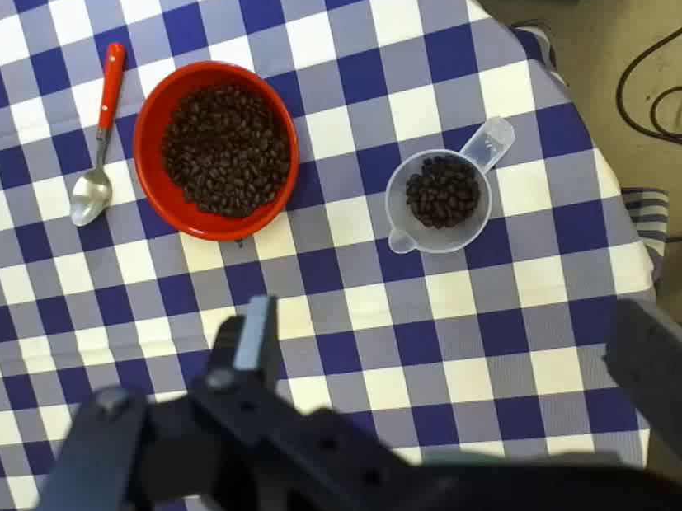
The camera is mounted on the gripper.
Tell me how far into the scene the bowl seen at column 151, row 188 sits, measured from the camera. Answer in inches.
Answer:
about 22 inches
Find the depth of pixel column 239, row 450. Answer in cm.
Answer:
about 10 centimeters
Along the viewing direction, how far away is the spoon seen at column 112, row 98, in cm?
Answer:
about 61 centimeters
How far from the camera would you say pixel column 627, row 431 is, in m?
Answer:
about 0.56 meters
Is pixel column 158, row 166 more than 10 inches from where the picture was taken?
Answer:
yep
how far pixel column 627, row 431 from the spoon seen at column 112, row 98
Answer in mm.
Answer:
about 593 millimeters
